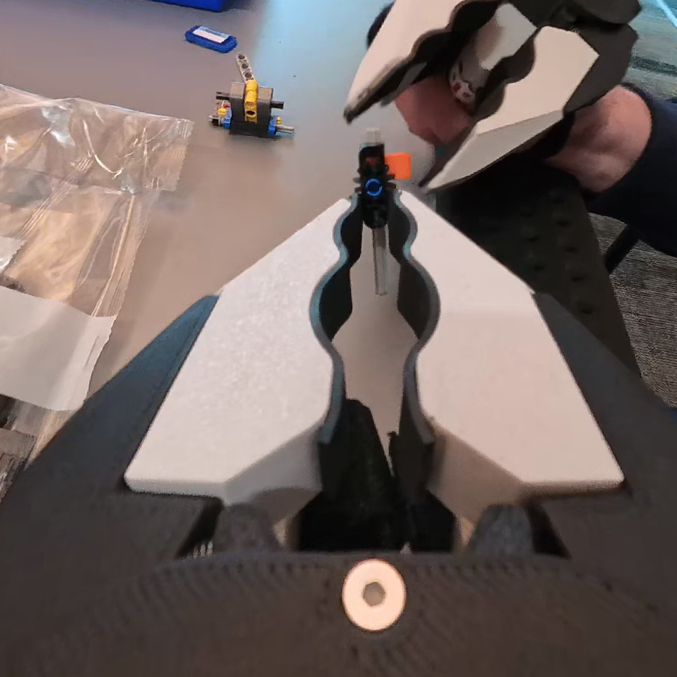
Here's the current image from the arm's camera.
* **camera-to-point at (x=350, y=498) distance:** 20.1 cm
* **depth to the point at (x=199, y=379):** 8.2 cm
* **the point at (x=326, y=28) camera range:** 41.1 cm
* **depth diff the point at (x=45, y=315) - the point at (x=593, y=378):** 13.5 cm
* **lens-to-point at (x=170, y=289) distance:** 24.6 cm
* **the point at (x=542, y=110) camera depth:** 16.3 cm
